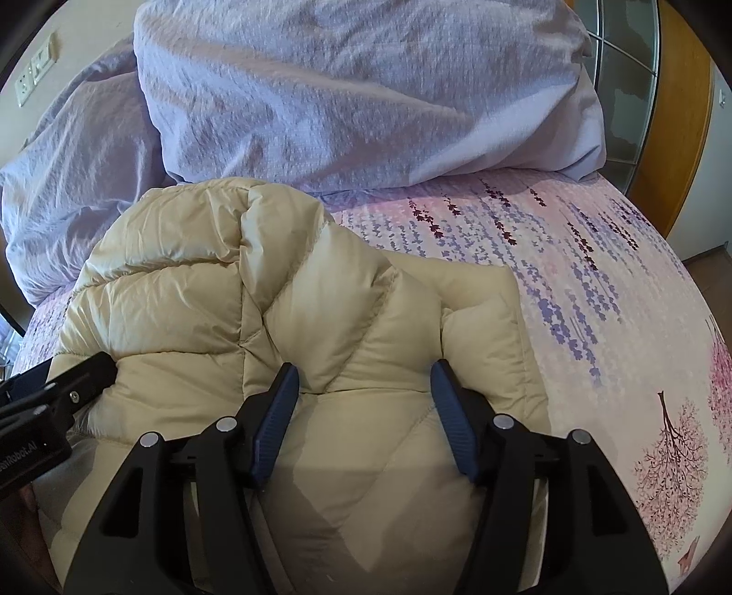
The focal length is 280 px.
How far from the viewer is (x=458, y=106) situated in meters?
0.225

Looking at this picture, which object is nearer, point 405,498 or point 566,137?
point 405,498

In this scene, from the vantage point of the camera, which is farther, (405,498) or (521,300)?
(521,300)

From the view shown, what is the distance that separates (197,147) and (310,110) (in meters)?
0.127

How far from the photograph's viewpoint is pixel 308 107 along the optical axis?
0.198m

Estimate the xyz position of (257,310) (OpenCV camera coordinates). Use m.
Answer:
(-0.048, 0.005, 0.118)

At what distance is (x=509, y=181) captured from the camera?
29.7 cm

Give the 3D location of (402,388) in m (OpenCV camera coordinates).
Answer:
(0.015, 0.038, 0.113)

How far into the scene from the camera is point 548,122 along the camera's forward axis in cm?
22.5

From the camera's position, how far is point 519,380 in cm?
9.0

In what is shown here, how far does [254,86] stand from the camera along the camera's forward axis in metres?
0.181

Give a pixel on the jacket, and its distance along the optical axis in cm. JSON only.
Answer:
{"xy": [192, 284], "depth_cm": 10.5}

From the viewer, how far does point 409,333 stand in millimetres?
112

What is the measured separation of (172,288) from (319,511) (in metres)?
0.108

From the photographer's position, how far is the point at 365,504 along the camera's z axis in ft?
0.266

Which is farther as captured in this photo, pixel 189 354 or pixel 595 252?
pixel 595 252

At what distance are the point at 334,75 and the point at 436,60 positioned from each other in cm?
9.6

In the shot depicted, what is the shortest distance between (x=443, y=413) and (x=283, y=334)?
0.236 feet
